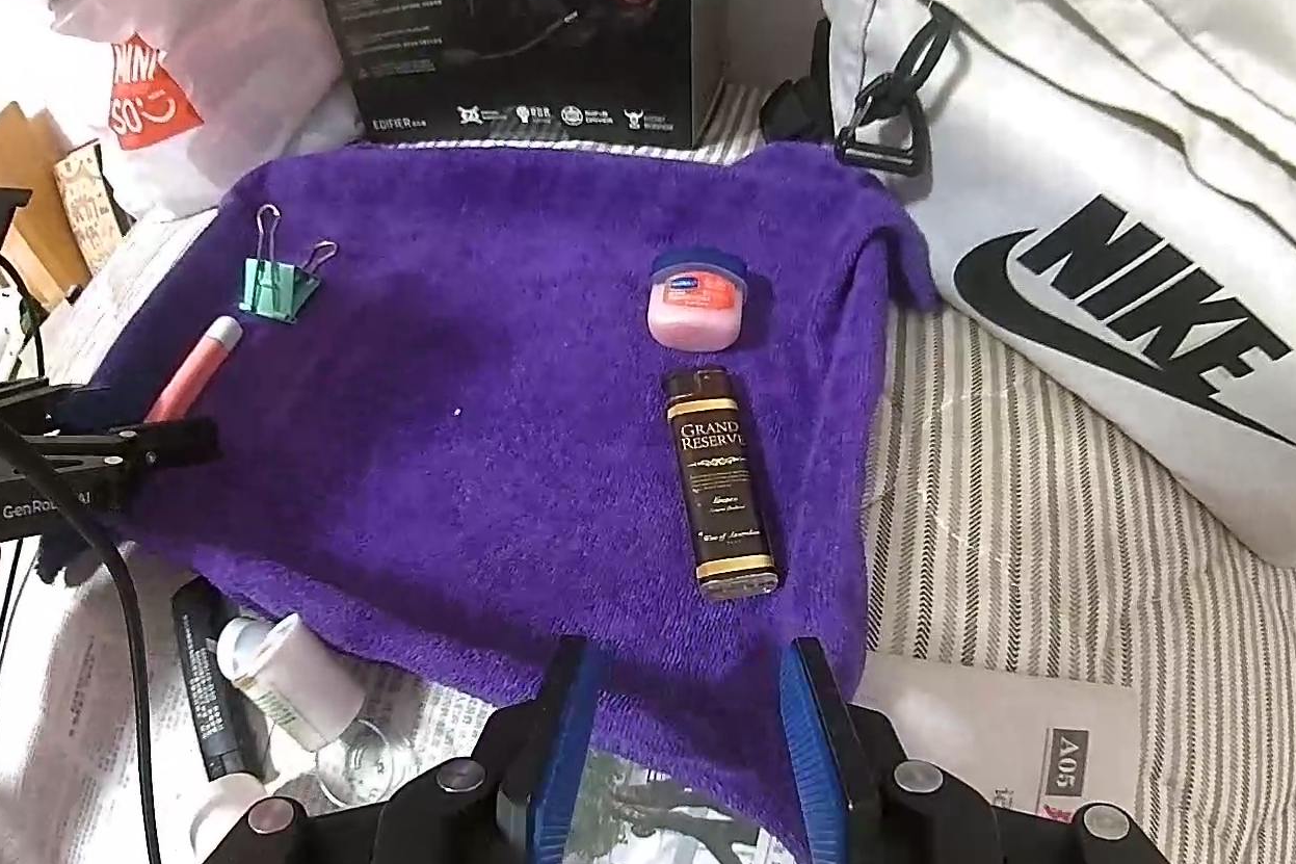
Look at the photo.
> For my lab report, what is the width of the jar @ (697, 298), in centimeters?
3.4cm.
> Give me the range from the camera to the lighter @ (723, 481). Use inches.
7.6in.
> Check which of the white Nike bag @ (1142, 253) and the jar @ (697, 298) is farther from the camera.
The jar.
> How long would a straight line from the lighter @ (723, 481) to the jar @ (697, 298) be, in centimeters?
6.9cm.
